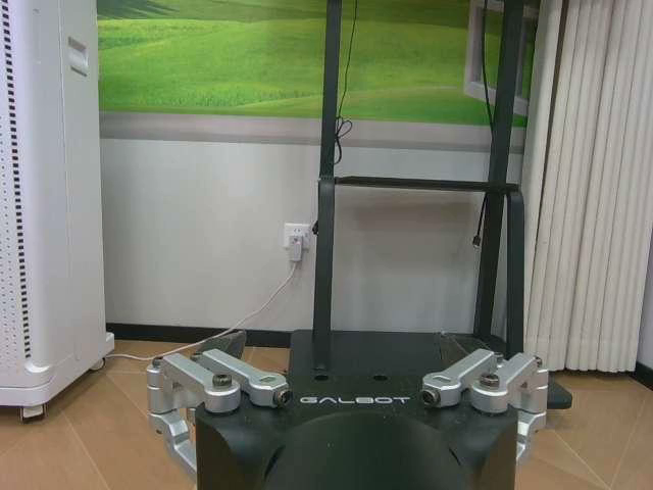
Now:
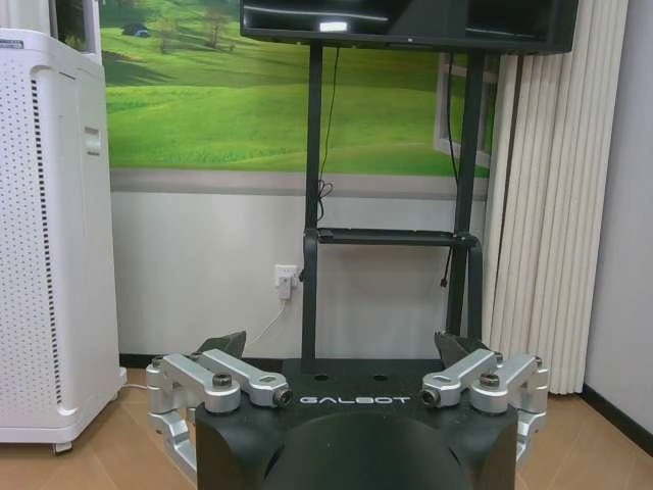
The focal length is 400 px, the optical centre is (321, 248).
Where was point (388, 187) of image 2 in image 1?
[412, 136]
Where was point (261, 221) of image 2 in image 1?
[270, 173]
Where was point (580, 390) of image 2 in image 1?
[632, 368]
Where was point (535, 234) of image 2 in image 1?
[582, 185]
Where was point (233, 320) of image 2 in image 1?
[235, 289]
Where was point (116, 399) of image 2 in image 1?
[100, 369]
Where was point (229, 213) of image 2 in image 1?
[234, 164]
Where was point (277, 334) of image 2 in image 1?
[285, 303]
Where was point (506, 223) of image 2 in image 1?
[549, 172]
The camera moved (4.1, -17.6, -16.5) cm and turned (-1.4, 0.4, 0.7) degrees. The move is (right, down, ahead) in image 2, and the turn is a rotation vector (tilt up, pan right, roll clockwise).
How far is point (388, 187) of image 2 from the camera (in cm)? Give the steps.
Match in image 1: (412, 136)
Lens distortion: small
Corrected for the turn = (412, 136) rotated by (1.4, -0.4, -0.7) degrees = (408, 124)
Parallax in y = 124 - 187 = -63 px
Pixels from centre = 124 - 248 = -124 px
Depth = (focal length * move down - pixels from centre * move ahead) / parallax = (400 * (-17.6) - (-124) * (-16.5)) / (-63) = (-7040 - 2046) / (-63) = -9086 / (-63) = 144.2 cm
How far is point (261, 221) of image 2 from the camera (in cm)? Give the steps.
Match in image 1: (270, 173)
Lens distortion: small
Corrected for the turn = (270, 173) rotated by (1.4, -0.4, -0.7) degrees = (266, 163)
Parallax in y = 163 - 221 = -58 px
Pixels from centre = 163 - 248 = -85 px
Depth = (focal length * move down - pixels from centre * move ahead) / parallax = (400 * (-17.6) - (-85) * (-16.5)) / (-58) = (-7040 - 1402.5) / (-58) = -8442.5 / (-58) = 145.6 cm
